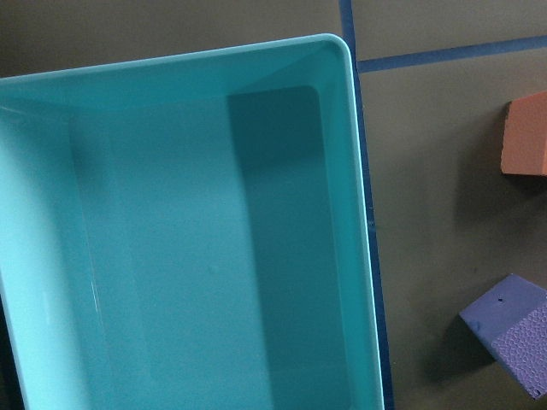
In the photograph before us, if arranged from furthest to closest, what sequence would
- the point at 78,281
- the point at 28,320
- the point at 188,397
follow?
the point at 188,397 → the point at 78,281 → the point at 28,320

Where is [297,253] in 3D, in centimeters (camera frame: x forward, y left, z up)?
(35.3, -2.1, -4.1)

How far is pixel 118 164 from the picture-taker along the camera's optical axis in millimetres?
346

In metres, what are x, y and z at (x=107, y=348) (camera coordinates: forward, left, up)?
(0.366, 0.154, -0.131)

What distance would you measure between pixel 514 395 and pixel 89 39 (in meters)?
0.49

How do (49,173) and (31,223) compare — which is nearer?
(31,223)

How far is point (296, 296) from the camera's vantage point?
1.173ft

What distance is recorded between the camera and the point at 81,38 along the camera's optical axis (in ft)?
1.10

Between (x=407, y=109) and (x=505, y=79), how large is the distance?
0.09 meters

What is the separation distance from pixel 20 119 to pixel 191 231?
15.5cm

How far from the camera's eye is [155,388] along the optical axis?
37.0 cm

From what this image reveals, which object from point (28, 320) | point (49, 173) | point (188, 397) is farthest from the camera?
point (188, 397)

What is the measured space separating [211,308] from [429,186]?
0.22 m

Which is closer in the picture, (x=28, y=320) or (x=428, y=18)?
(x=28, y=320)

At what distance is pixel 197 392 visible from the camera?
1.215ft

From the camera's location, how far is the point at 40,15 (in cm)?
33.5

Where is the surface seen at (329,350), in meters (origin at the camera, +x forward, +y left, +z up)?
(0.363, -0.051, -0.131)

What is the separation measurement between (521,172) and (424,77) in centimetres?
10.9

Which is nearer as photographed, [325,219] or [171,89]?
[171,89]

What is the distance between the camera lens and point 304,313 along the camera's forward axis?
359 millimetres

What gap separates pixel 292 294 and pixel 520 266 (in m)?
0.20

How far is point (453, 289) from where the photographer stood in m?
0.36

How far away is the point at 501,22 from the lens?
329 millimetres
